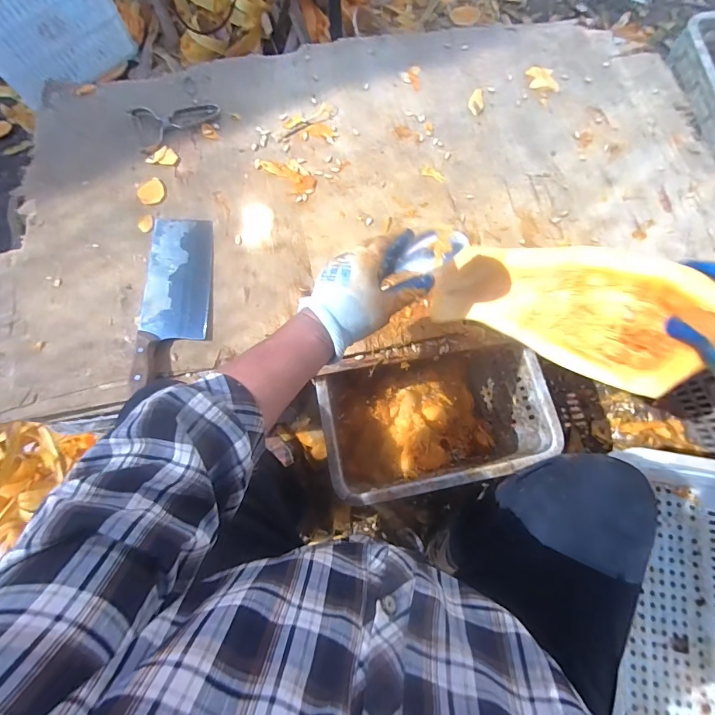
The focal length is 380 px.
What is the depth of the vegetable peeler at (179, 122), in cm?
65.4
